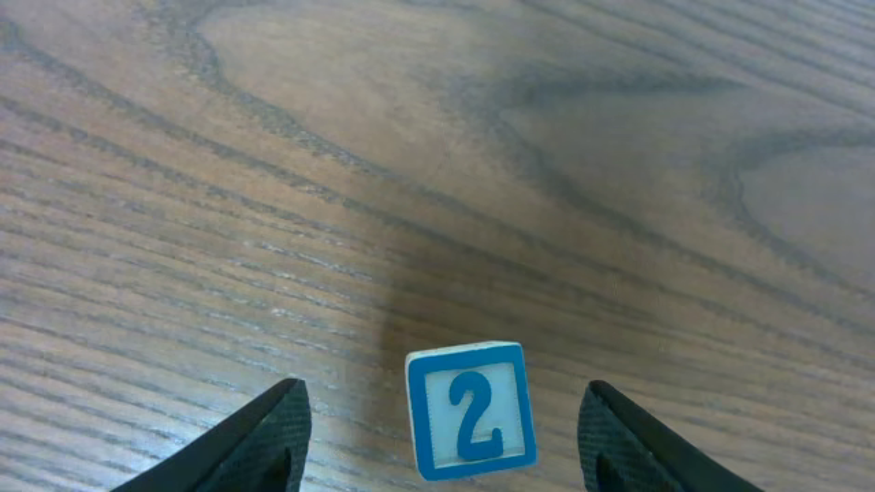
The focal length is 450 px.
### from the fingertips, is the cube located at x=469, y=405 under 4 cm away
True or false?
true

